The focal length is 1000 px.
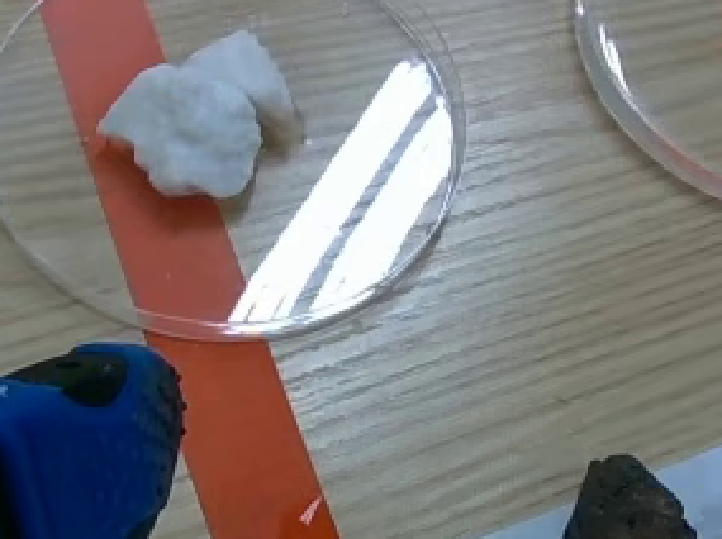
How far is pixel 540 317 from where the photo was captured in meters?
0.192

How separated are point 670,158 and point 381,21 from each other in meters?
0.068

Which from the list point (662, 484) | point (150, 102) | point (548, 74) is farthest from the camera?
point (548, 74)

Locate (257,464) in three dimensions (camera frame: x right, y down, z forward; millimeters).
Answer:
(-18, 34, 172)

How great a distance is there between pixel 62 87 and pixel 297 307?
0.207 feet

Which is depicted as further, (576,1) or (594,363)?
(576,1)

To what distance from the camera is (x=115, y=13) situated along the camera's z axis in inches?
8.34

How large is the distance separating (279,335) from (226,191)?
28 millimetres

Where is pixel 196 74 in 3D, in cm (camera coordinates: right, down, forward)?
(-2.9, -3.4, 18.8)

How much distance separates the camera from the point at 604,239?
7.95 inches

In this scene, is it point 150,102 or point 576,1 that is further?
point 576,1

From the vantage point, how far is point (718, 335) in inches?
7.66

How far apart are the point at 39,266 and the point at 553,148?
0.340ft

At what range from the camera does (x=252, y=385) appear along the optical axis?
0.586 ft

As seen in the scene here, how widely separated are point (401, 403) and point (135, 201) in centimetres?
6.2

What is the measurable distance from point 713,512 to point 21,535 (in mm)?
130

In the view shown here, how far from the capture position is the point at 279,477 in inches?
6.75

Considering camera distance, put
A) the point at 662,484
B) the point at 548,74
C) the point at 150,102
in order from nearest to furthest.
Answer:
the point at 662,484 < the point at 150,102 < the point at 548,74

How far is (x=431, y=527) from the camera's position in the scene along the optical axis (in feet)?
0.558

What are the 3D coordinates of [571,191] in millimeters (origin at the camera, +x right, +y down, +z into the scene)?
(44, -16, 206)

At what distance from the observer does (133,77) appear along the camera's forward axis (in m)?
0.205

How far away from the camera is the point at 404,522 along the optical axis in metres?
0.170
